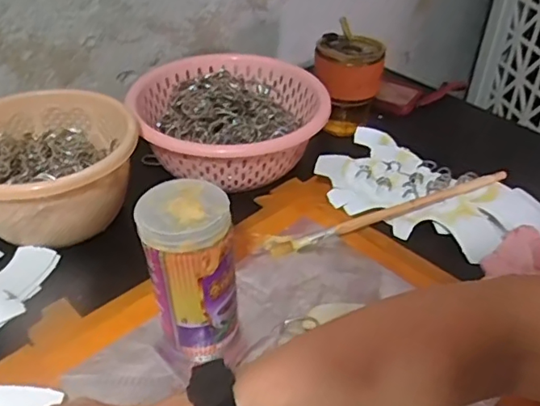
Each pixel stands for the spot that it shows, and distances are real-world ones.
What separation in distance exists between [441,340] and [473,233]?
0.259 m

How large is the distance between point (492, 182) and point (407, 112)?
17.9cm

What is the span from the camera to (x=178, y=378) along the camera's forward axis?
0.423 m

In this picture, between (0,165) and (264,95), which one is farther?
(264,95)

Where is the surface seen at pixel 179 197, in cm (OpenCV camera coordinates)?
(-6.5, -0.4, 39.1)

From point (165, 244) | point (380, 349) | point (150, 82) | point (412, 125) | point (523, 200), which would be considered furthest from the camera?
point (412, 125)

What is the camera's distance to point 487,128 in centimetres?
68.9

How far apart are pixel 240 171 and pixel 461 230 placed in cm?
23.1

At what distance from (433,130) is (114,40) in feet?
1.347

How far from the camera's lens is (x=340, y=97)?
0.661 meters

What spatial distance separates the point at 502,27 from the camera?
0.848 metres

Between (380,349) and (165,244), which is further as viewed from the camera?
(165,244)

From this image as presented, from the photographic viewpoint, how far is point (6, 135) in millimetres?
559

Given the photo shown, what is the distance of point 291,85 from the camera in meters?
0.666

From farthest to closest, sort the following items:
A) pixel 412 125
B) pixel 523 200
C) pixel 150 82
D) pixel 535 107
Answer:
pixel 535 107 → pixel 412 125 → pixel 150 82 → pixel 523 200

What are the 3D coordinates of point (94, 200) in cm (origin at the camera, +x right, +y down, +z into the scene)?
(-16.0, -0.2, 49.7)

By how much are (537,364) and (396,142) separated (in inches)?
15.00

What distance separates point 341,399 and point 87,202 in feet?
0.981

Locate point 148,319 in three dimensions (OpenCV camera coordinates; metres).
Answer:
(-0.104, 0.100, 0.467)

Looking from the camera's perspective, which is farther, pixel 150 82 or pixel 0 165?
pixel 150 82

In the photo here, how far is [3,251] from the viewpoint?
1.713ft

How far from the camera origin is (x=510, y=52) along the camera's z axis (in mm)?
865

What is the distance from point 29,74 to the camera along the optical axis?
22.88 inches
